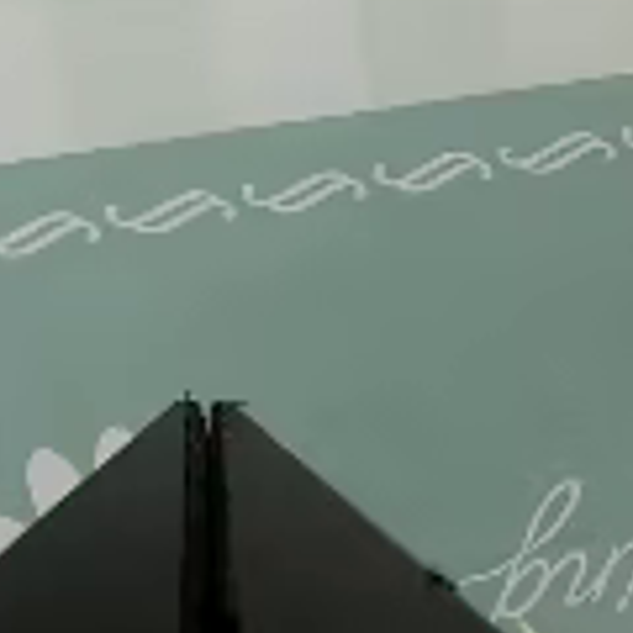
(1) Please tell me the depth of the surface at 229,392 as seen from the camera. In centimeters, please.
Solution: Its depth is about 32.5 centimeters.
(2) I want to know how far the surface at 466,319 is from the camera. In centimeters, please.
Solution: I'd say 33.8 centimeters.
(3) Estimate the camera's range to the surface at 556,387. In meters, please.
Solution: The camera is 0.349 meters from the surface at 556,387.
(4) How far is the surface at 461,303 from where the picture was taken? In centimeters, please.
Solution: I'd say 33.7 centimeters.
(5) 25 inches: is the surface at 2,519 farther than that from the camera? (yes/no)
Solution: no
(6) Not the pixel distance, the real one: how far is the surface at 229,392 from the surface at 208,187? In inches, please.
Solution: Best guess: 2.1 inches.
